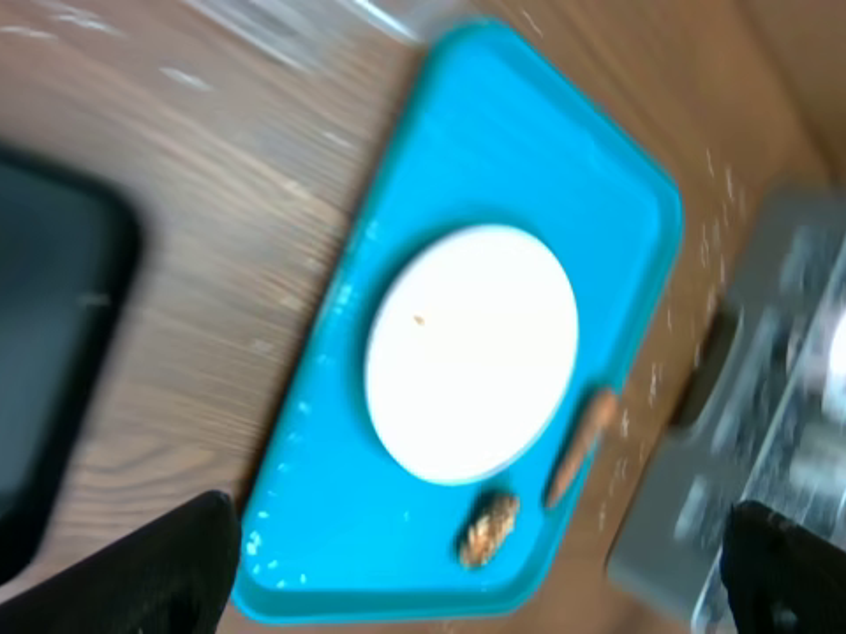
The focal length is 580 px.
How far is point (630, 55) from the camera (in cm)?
46.8
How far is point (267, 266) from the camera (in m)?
0.326
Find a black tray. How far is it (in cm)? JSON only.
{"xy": [29, 231], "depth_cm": 25.4}
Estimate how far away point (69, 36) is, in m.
0.251
